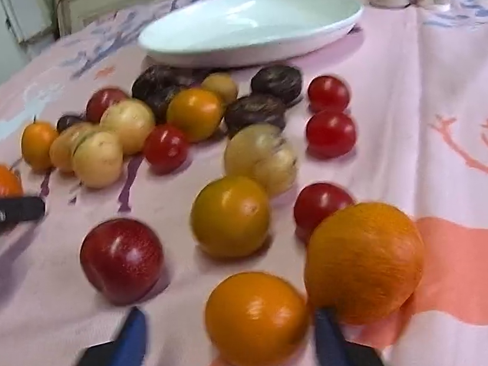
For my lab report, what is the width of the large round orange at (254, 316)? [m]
I'd estimate 0.035 meters.
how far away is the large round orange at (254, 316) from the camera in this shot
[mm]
116 millimeters or so.
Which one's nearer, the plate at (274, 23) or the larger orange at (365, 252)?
Looks like the larger orange.
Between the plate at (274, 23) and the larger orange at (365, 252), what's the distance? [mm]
approx 383 millimeters
